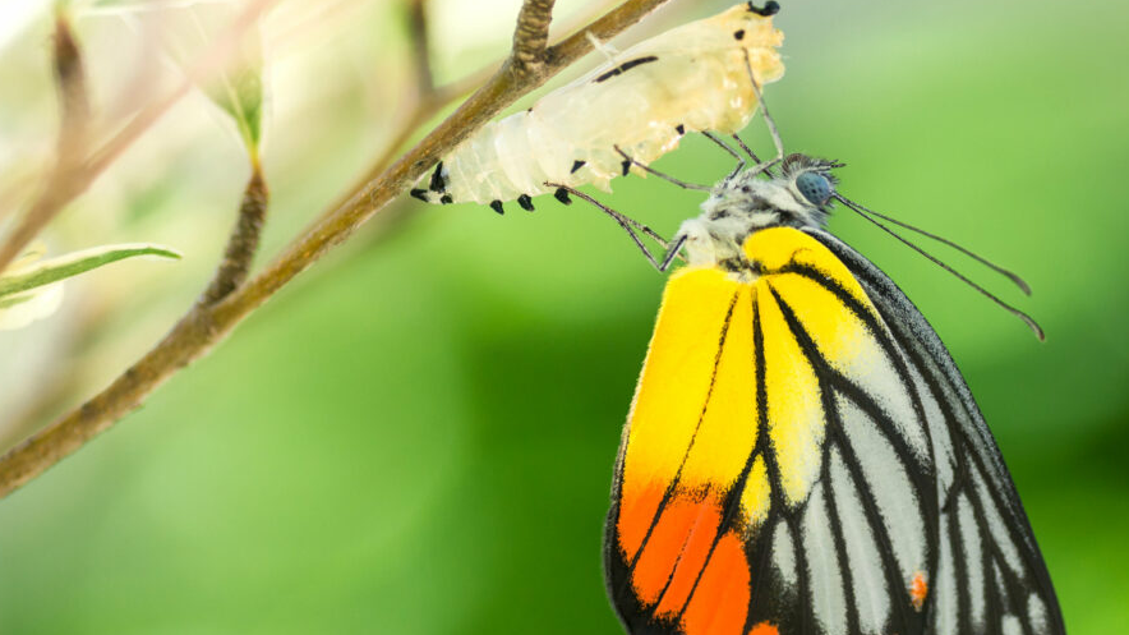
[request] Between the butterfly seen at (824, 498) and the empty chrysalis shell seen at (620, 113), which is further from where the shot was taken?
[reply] the butterfly
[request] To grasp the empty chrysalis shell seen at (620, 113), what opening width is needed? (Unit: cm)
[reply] 0.6 centimeters
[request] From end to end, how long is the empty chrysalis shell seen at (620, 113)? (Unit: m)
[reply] 0.020 meters
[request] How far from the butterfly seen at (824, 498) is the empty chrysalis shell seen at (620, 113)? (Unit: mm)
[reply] 35 millimeters
